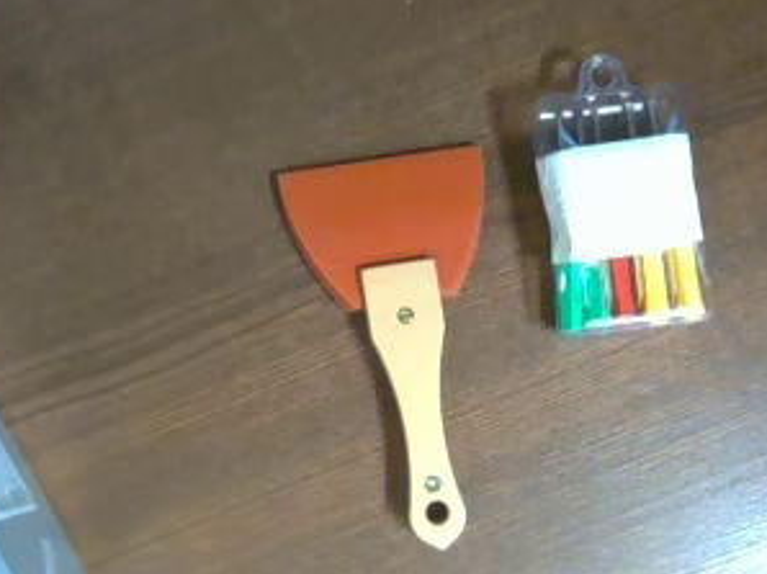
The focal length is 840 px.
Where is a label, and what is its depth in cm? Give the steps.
Pixel: (619, 186)
Endpoints: (546, 210), (694, 189)
Size in the image = √((694 − 546)² + (210 − 189)²) = 149 px
True size ≈ 6.6 cm
Depth = focal length × true size ÷ size in the image = 840 × 6.6 ÷ 149 = 37.2 cm
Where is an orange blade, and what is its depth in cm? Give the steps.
Pixel: (384, 209)
Endpoints: (298, 244), (479, 217)
Size in the image = √((479 − 298)² + (244 − 217)²) = 183 px
True size ≈ 8.6 cm
Depth = focal length × true size ÷ size in the image = 840 × 8.6 ÷ 183 = 39.5 cm
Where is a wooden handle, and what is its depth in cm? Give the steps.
Pixel: (402, 284)
Endpoints: (396, 263), (444, 550)
Size in the image = √((444 − 396)² + (550 − 263)²) = 291 px
True size ≈ 13.0 cm
Depth = focal length × true size ÷ size in the image = 840 × 13.0 ÷ 291 = 37.5 cm
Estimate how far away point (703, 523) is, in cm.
38.5
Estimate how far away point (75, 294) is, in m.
0.398
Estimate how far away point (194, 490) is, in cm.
38.8
